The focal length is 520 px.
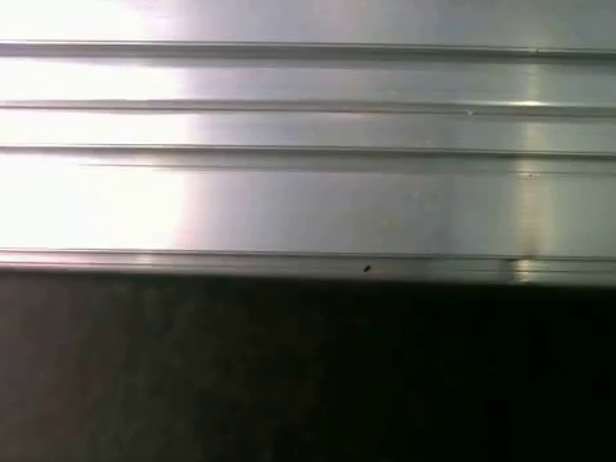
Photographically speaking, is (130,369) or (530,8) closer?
(130,369)

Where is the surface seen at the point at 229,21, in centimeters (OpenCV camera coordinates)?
(-2.9, -7.8, 20.1)

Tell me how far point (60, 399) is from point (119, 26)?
13.7 centimetres

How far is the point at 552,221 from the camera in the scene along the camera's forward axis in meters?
0.195

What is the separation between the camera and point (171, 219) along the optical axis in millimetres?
208

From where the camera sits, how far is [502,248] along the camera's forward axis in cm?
19.6

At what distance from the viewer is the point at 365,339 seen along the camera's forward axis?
16.7 cm

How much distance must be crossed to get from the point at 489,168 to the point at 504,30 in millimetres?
51

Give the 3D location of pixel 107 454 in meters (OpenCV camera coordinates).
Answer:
(-0.065, 0.073, 0.168)

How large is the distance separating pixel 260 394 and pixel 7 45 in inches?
6.46

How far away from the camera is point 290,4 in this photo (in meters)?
0.199

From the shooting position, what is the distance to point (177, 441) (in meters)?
0.167

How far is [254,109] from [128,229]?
6.8 centimetres

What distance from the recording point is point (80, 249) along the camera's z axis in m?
0.207

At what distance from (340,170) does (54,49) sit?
4.70 inches

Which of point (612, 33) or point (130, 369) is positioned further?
point (612, 33)

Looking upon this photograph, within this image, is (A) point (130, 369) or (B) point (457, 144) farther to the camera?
(B) point (457, 144)

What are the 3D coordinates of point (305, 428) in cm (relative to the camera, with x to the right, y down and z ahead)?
(-0.1, 6.4, 16.4)

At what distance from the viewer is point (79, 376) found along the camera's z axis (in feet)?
0.564

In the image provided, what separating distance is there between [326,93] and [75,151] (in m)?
0.101

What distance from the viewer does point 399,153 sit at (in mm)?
201
